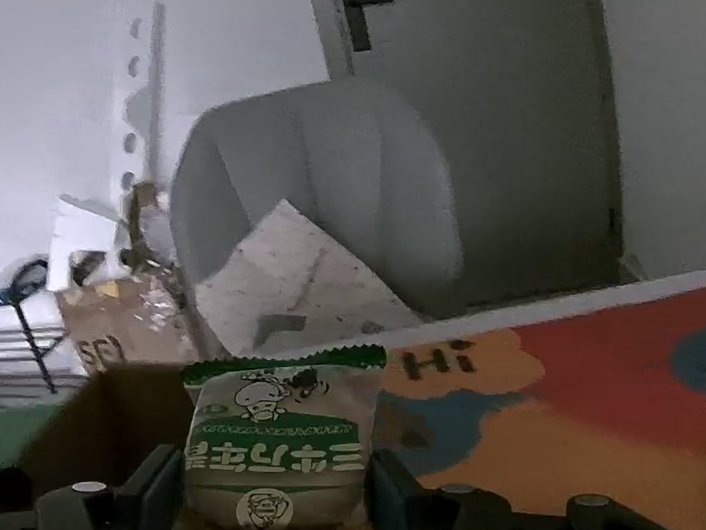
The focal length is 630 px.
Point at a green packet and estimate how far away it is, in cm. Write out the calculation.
Location: (280, 431)
Edges: (187, 442), (371, 439)
Apparent size = √((371 − 187)² + (442 − 439)²) = 184 px
True size ≈ 4.3 cm
Distance from the camera = focal length × true size / apparent size = 630 × 4.3 / 184 = 14.7 cm
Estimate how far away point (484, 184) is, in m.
1.857
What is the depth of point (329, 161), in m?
1.040
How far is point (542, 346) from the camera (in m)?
0.437
